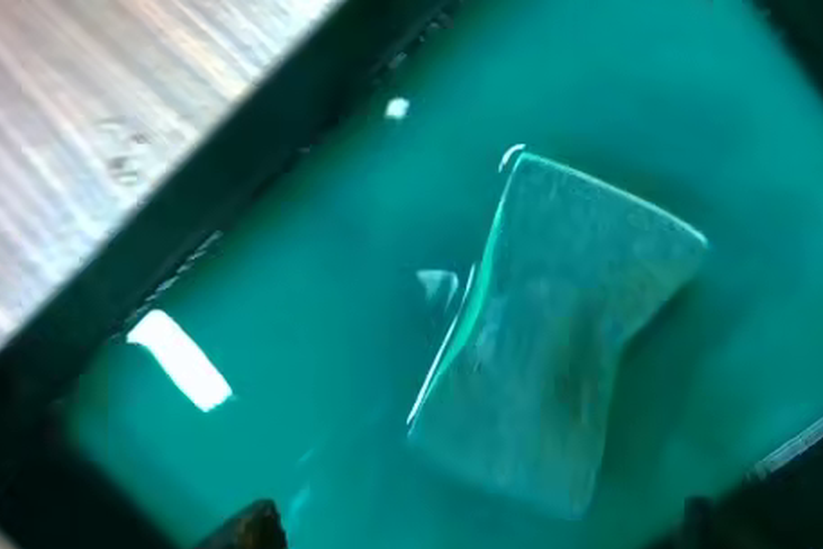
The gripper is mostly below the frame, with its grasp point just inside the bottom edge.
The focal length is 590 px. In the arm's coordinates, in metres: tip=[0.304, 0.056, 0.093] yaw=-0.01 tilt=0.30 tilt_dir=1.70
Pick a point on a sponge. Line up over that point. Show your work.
Sponge: at (557, 342)
Going straight down, the gripper lands at: (491, 404)
Gap right in the picture ≈ 0.018 m
Gap up in the picture ≈ 0.018 m
Picture right, in the arm's axes = (cos(yaw), sin(yaw)) = (cos(-0.01), sin(-0.01)) = (1.000, -0.010)
Picture up, in the arm's axes = (-sin(yaw), cos(yaw)) = (0.010, 1.000)
Move = gap right · picture right + gap up · picture up = 0.018 · (1.000, -0.010) + 0.018 · (0.010, 1.000) = (0.018, 0.018) m
Goal = tip + move = (0.304, 0.056) + (0.018, 0.018) = (0.322, 0.074) m
Length of the move = √(0.018² + 0.018²) = 0.025 m
Lined up before moving (within 0.02 m)? 0.025 ≥ 0.02, so no
